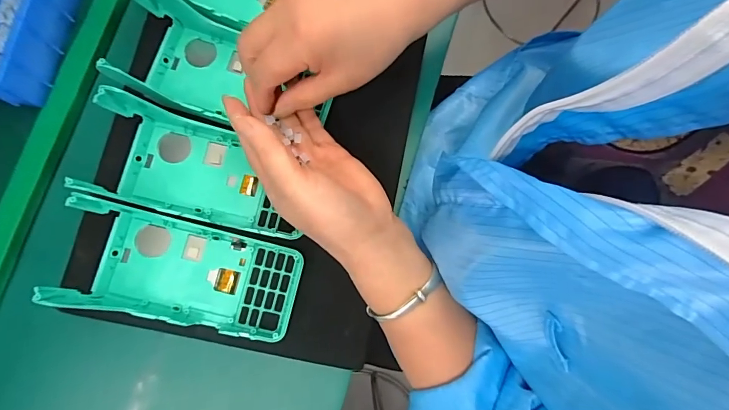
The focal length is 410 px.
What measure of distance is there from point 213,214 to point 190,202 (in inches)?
0.82

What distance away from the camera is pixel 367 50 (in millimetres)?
264

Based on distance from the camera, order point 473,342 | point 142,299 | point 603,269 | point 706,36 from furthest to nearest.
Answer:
point 142,299 → point 473,342 → point 603,269 → point 706,36

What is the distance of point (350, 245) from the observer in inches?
10.41

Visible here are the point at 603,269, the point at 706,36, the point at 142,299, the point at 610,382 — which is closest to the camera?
the point at 706,36

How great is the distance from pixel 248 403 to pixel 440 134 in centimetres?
38.5

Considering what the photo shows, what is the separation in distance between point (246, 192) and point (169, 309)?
0.360 feet

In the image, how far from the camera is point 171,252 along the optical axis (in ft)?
1.087

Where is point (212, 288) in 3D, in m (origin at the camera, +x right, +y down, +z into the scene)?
(-0.122, 0.067, 0.329)

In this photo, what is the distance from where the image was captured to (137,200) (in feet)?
1.096

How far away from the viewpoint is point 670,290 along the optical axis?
15.3 centimetres

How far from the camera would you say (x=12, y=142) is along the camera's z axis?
1.185 ft

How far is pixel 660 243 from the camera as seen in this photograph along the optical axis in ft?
0.492

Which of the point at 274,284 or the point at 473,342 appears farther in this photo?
the point at 274,284

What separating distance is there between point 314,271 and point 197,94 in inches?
7.17

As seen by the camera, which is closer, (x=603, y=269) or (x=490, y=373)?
(x=603, y=269)

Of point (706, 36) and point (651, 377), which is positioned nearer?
point (706, 36)

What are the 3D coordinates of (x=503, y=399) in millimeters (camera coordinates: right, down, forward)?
(91, 127, 268)

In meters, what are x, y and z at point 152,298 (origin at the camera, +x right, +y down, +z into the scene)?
(-0.168, 0.074, 0.324)

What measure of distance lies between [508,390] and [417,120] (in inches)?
9.10

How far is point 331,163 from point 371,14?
0.338 feet

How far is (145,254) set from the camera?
33.0cm

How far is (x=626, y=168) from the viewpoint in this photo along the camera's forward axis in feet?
0.783
